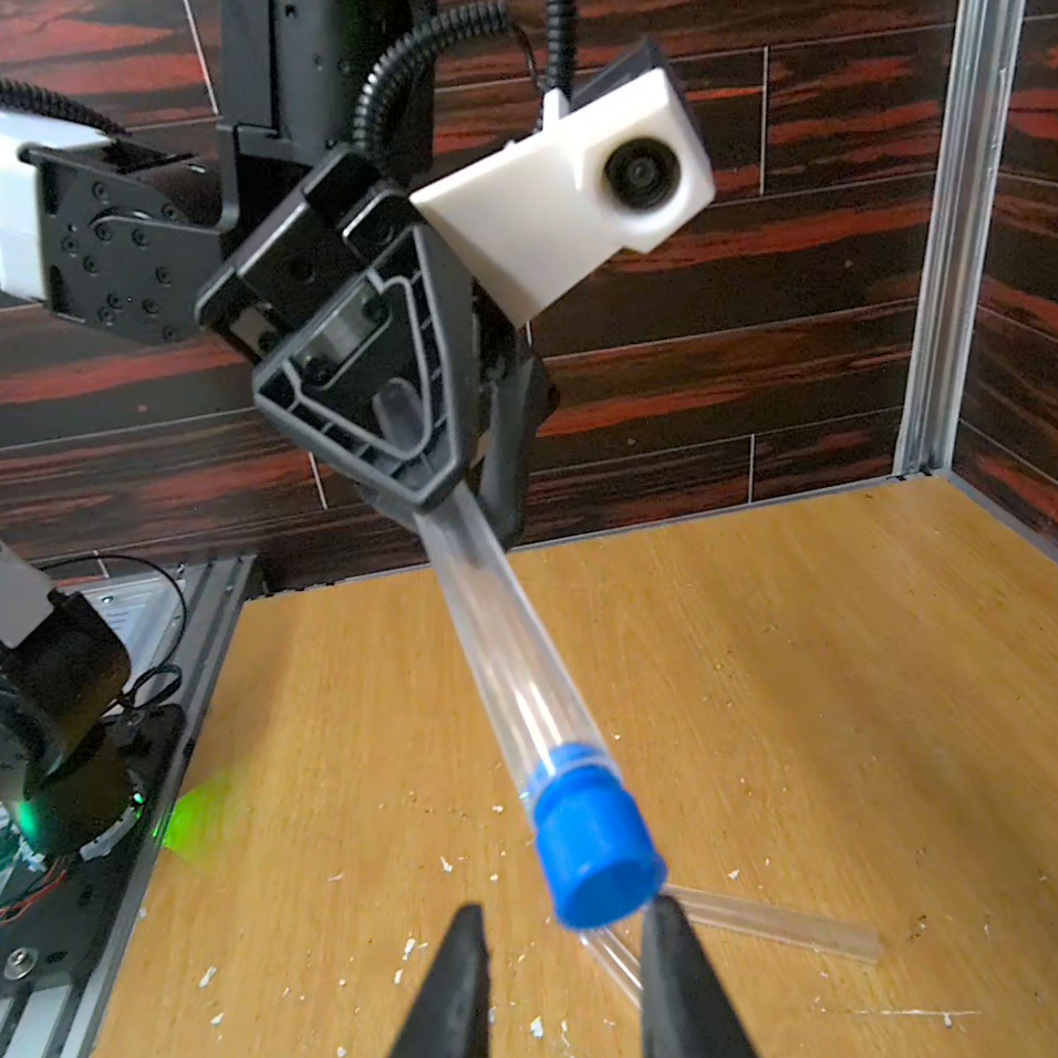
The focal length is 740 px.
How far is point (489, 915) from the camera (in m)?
0.419
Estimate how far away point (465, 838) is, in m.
0.463
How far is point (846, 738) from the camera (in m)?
0.496
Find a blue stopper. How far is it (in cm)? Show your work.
Pixel: (604, 869)
Opposite edges: (544, 868), (643, 820)
Span in pixels = √((643 - 544)² + (868 - 820)²) = 110 px
True span ≈ 1.5 cm
Distance from the camera = focal length · true span / span in pixels = 740 · 1.5 / 110 = 10.1 cm
